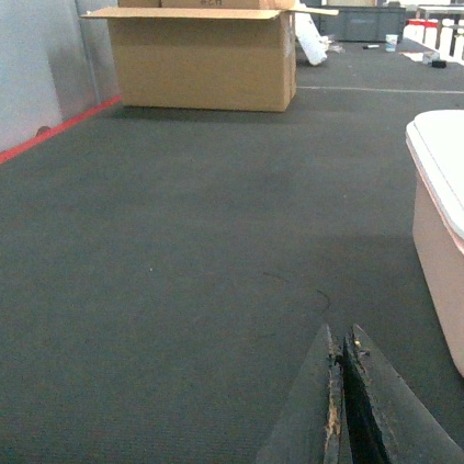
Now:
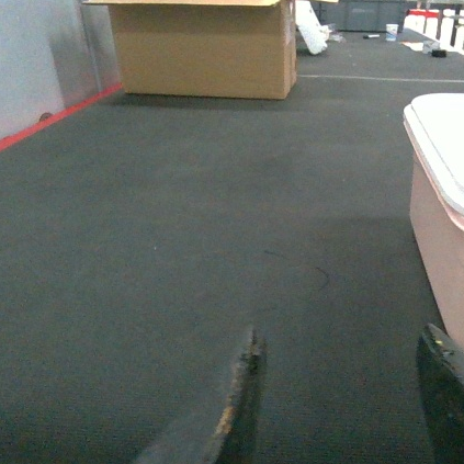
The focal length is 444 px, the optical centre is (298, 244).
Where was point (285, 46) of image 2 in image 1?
[285, 59]
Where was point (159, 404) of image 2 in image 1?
[152, 440]
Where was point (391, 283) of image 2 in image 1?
[394, 306]
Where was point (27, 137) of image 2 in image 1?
[24, 152]
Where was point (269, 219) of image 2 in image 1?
[268, 238]
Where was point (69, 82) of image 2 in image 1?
[67, 95]
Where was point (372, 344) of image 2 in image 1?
hidden
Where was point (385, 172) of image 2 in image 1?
[386, 188]
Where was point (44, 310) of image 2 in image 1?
[35, 337]
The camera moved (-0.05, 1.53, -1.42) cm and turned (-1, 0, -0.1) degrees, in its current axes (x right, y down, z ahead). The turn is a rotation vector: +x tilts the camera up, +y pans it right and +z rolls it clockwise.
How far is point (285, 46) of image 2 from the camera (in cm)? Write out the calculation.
Same point in image 1: (285, 59)
Lens distortion: small
Corrected for the turn = (285, 59) rotated by (1, 0, 0.1) degrees = (285, 50)
Shift in y = 50 - 46 = 4 px, too small to triangulate
Depth: about 112.2 cm
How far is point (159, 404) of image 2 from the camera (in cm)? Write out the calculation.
Same point in image 1: (152, 440)
Lens distortion: small
Corrected for the turn = (152, 440) rotated by (1, 0, 0.1) degrees = (153, 431)
Shift in y = 431 - 404 = 27 px
Pixels from centre = 431 - 244 = 187 px
Depth = (focal length * move down - pixels from centre * move ahead) / shift = (444 * 1.53 - 187 * (-1.42)) / 27 = (679.32 - (-265.54)) / 27 = 944.86 / 27 = 35.0 cm
